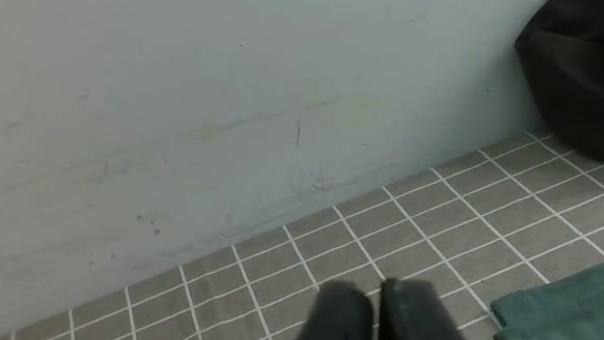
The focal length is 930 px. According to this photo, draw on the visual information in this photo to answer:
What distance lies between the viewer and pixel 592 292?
0.615 m

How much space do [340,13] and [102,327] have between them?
32.0cm

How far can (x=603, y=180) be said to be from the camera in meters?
0.743

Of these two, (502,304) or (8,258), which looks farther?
(8,258)

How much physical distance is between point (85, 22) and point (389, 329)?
2.170 ft

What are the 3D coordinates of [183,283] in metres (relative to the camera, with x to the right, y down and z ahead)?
(-0.099, 0.094, 0.792)

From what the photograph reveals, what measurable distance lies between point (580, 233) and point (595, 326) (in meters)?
0.115

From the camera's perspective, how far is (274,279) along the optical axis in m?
0.755

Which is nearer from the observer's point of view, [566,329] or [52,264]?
[566,329]

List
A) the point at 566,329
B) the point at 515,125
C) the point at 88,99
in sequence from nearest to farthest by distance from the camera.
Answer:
1. the point at 566,329
2. the point at 88,99
3. the point at 515,125

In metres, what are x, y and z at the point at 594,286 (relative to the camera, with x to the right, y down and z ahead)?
(0.196, 0.078, 0.622)

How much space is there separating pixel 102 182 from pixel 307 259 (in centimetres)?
18.2

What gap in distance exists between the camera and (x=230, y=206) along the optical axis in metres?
0.822

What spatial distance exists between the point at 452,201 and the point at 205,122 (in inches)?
8.59

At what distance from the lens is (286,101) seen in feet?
2.614

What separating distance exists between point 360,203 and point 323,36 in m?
0.152

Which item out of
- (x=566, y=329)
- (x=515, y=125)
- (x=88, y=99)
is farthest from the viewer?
(x=515, y=125)

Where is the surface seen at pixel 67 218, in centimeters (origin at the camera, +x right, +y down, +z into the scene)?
(-19.4, 4.0, 79.2)

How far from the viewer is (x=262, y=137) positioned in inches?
31.70

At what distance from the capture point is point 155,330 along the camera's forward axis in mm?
742

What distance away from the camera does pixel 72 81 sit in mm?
746

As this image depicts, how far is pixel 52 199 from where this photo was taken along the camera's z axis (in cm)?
78.3
